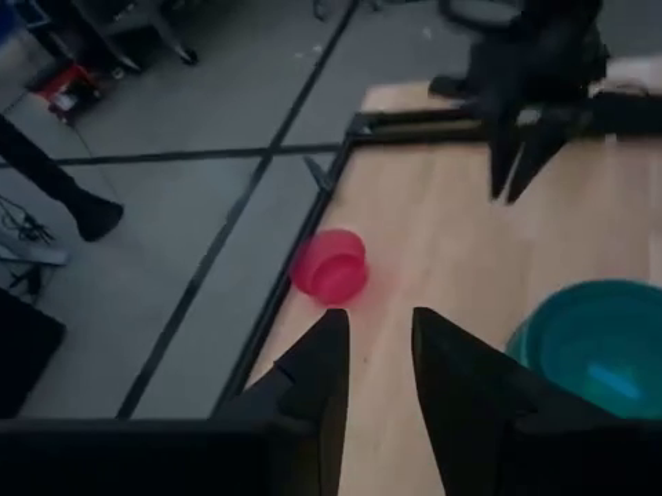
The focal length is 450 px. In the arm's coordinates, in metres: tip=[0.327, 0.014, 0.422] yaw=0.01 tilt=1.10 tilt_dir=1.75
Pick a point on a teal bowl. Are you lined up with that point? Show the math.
Teal bowl: pixel (624, 349)
Going straight down, the gripper lands: below the picture
Offset right in the picture ≈ 0.147 m
Offset up in the picture ≈ 0.141 m
Picture right, in the arm's axes = (cos(yaw), sin(yaw)) = (cos(0.01), sin(0.01)) = (1.000, 0.010)
Picture up, in the arm's axes = (-sin(yaw), cos(yaw)) = (-0.010, 1.000)
Move = offset right × picture right + offset up × picture up = 0.147 × (1.000, 0.010) + 0.141 × (-0.010, 1.000) = (0.146, 0.142) m
Target = tip + move = (0.327, 0.014) + (0.146, 0.142) = (0.473, 0.156) m
Distance to move = √(0.146² + 0.142²) = 0.204 m
Lined up (within 0.02 m)? 0.204 ≥ 0.02, so no
